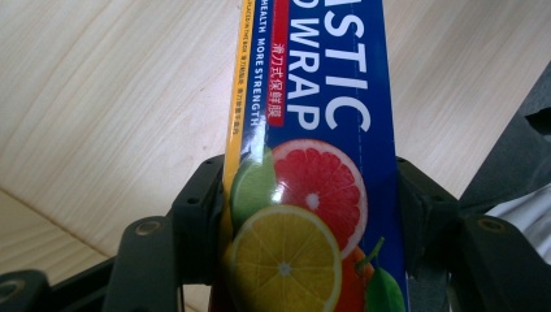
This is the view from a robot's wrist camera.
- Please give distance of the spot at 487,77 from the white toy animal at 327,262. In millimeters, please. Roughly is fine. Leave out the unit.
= No white toy animal in view
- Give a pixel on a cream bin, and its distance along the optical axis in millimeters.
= Not visible
